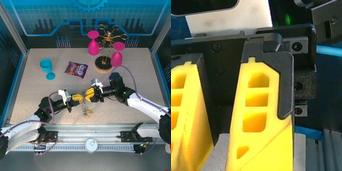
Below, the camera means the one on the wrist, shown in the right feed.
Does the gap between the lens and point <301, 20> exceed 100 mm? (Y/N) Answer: Y
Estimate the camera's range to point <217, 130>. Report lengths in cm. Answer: 18
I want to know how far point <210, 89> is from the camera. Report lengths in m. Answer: 0.17
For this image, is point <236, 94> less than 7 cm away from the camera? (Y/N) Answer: N
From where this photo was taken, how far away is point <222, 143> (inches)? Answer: 23
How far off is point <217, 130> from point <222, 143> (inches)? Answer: 16
